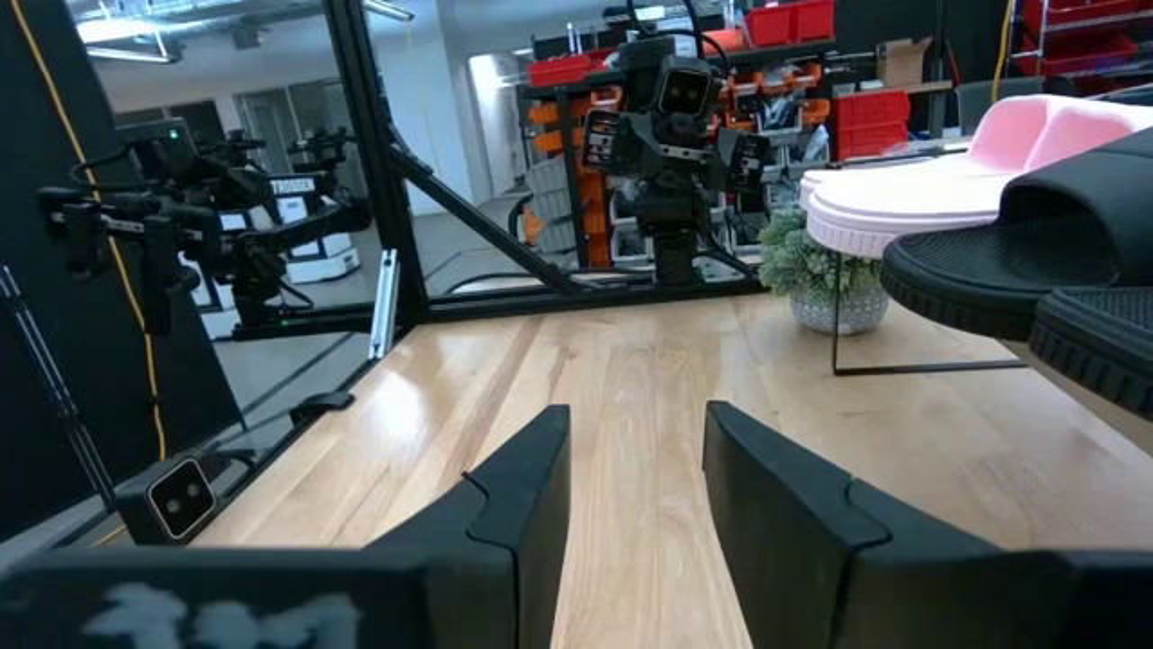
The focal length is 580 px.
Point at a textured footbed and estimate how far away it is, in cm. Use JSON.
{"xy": [1090, 339], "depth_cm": 14.9}
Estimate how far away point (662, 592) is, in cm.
30.5
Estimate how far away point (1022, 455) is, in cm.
36.7
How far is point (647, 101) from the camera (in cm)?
61.6
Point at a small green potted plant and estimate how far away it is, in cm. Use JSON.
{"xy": [798, 267], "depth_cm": 53.7}
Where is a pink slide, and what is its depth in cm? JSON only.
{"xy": [878, 204], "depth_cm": 29.8}
